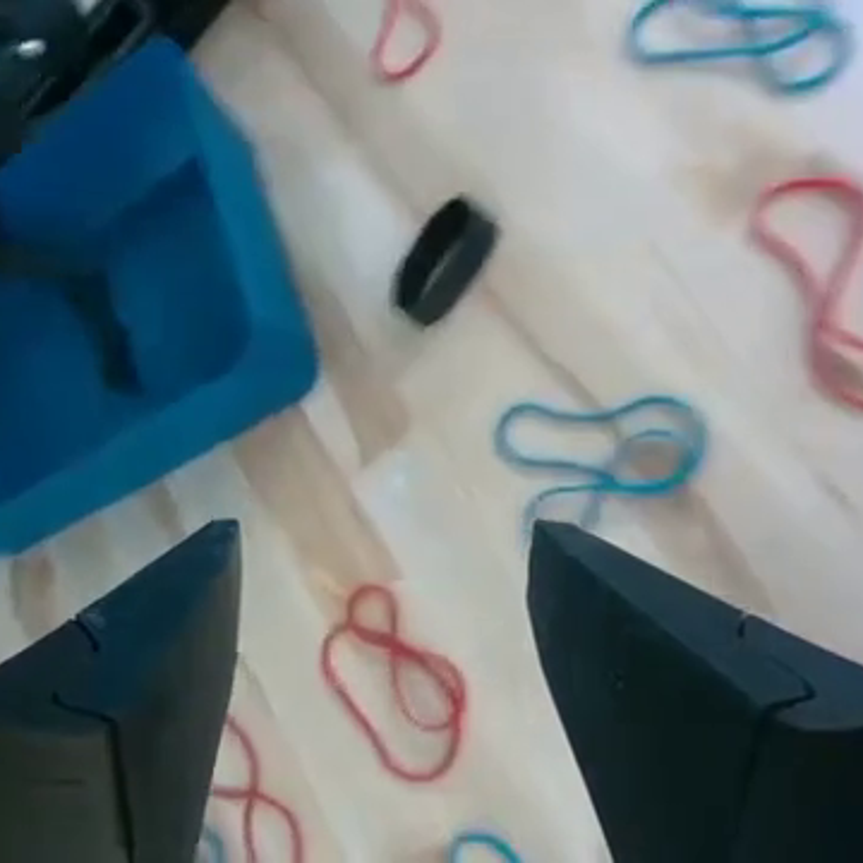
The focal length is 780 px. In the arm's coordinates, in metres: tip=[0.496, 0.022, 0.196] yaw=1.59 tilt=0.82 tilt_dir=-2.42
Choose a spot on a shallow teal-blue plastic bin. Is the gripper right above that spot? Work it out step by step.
Shallow teal-blue plastic bin: at (17, 444)
Going straight down, the gripper lands at: (685, 594)
Error right in the image ≈ -0.358 m
Error up in the image ≈ 0.093 m
Image right, in the arm's axes = (cos(yaw), sin(yaw)) = (cos(1.59), sin(1.59)) = (-0.019, 1.000)
Image up, in the arm's axes = (-sin(yaw), cos(yaw)) = (-1.000, -0.019)
Move = error right × image right + error up × image up = -0.358 × (-0.019, 1.000) + 0.093 × (-1.000, -0.019) = (-0.086, -0.360) m
New position = tip + move = (0.496, 0.022) + (-0.086, -0.360) = (0.410, -0.338) m
Length of the move = √((-0.086)² + (-0.360)²) = 0.370 m
Lined up (within 0.02 m)? 0.370 ≥ 0.02, so no
